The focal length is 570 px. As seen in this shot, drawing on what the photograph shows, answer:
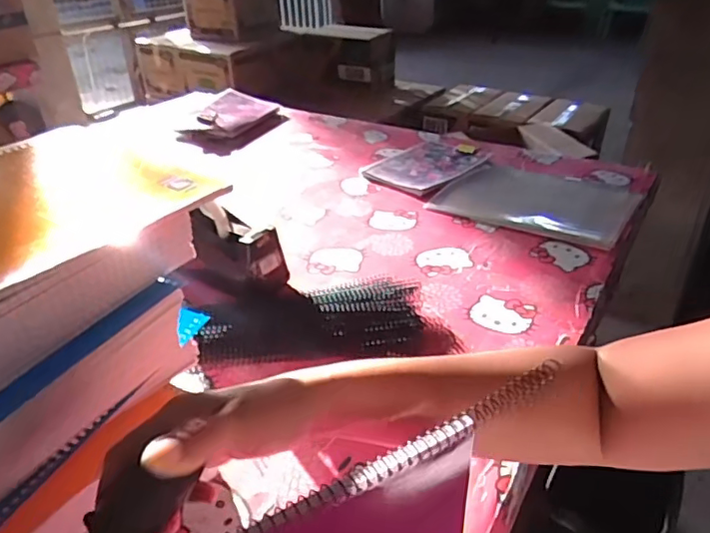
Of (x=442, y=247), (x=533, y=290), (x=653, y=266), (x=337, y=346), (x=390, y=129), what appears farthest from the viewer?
(x=653, y=266)

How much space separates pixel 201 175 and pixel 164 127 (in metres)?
0.291

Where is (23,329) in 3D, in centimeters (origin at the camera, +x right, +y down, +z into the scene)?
(-18.3, 3.5, 31.6)

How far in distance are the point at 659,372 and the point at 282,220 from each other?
27.64 inches

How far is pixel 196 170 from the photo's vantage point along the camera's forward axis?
116.8cm

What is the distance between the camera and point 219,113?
1370mm

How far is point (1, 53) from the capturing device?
1.972 meters

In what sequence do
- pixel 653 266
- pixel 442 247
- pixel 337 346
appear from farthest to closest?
1. pixel 653 266
2. pixel 442 247
3. pixel 337 346

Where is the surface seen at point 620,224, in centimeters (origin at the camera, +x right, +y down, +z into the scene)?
(42.9, -6.9, 92.6)

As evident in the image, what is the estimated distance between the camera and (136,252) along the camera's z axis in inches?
14.72

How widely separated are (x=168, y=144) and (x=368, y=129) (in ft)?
1.507

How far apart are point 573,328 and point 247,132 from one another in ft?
3.036

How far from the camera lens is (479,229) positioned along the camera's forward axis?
0.915 metres

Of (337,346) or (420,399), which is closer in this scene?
(420,399)

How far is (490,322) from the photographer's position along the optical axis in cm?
72.0

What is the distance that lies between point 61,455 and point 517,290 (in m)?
0.592

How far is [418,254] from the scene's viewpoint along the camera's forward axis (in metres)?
0.865

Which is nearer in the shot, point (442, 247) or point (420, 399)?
point (420, 399)

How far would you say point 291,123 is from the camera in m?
1.422

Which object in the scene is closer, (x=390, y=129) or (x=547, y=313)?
(x=547, y=313)

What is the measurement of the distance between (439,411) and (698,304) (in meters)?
2.143

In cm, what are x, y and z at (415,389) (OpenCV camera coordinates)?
(3.7, 7.5, 34.8)

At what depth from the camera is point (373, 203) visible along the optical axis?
1010 mm
